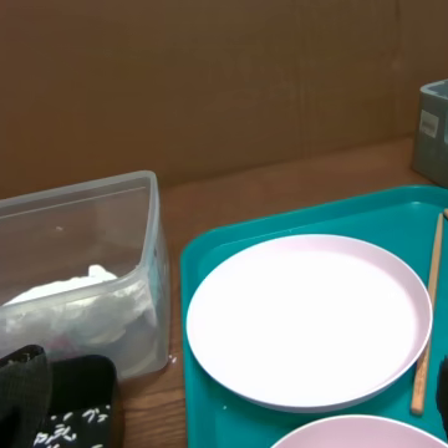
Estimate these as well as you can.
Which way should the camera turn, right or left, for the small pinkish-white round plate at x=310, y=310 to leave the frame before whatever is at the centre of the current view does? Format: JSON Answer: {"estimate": "left"}
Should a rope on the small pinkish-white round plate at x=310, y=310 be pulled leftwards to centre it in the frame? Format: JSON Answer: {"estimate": "yes"}
